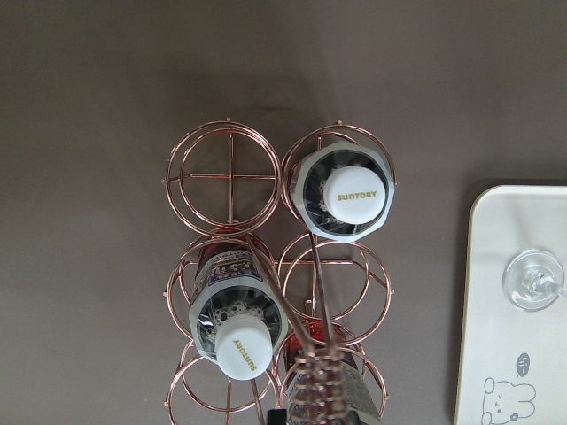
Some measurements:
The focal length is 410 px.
Compute the norm of the vector from the spot at pixel (492, 375) to the spot at pixel (370, 274). In meters, please. A rough figure will do.
=> 0.19
What's the range from the camera to the spot at pixel (492, 375)? In meters, please. A rough figure will do.
=> 0.46
From the camera, how far is the spot at pixel (100, 376)? In meters, please. A rough figure will do.
=> 0.43
Work out how far the spot at pixel (123, 158) is from the camera's viewpoint. In meters, please. A rough figure will do.
=> 0.41
Guess how far the spot at pixel (229, 80) is from the lens. In meters, please. A rough figure will do.
=> 0.41
Work out how far the spot at pixel (425, 349) is from the camera's viewpoint. In meters, please. A rough figure will do.
=> 0.46
Let me know the depth of the spot at pixel (508, 307). In meters, please. A rough figure will do.
=> 0.45
